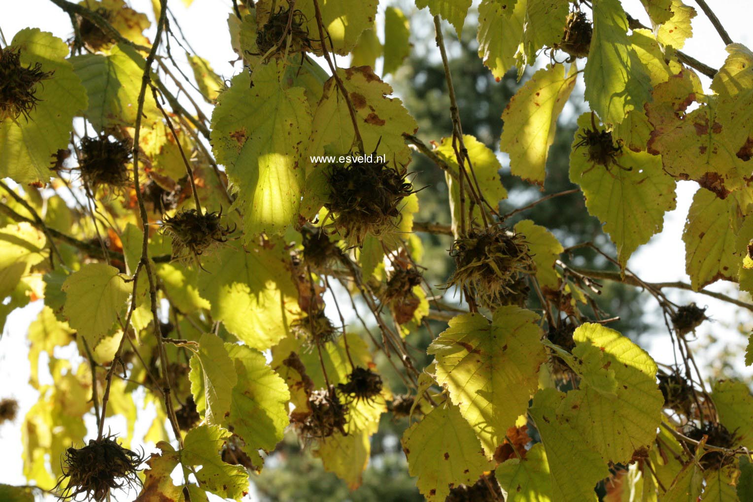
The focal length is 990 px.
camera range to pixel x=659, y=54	60.1 centimetres
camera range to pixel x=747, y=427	74.4 centimetres
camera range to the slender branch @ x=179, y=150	61.4 centimetres
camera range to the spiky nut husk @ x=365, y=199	52.7 centimetres
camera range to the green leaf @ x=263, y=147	53.2 centimetres
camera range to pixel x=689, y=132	56.3 centimetres
